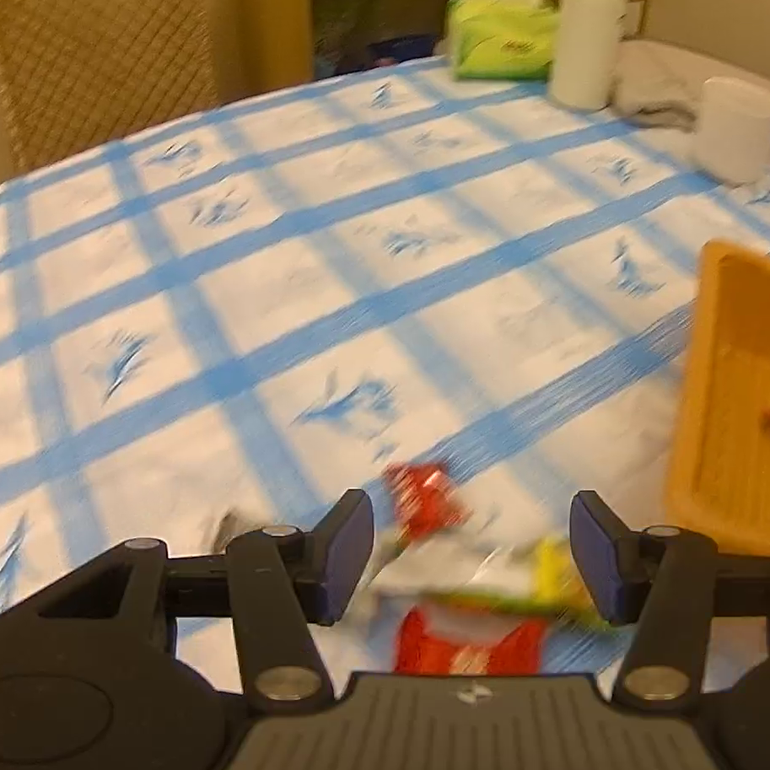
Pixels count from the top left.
Numbering them 1 and 2 from the right in this photo, which gets number 1, the white cup at 739,129 or the green tissue pack at 498,40?
the white cup
Suppose a sheet of paper hides the photo's right half. Would most of the chair at 102,28 be hidden?
no
If you removed whichever of the white cup at 739,129 or the white bottle at 587,28 is further right in the image, which would remain?
the white bottle
A rangefinder aimed at the white bottle at 587,28 accidentally measured the chair at 102,28 instead. Is the resulting reading for the white bottle at 587,28 too low or too high?
too high
If you widened the canvas to add room next to the chair at 102,28 on the side away from the white bottle at 587,28, which edge would you extend, left or right?
left
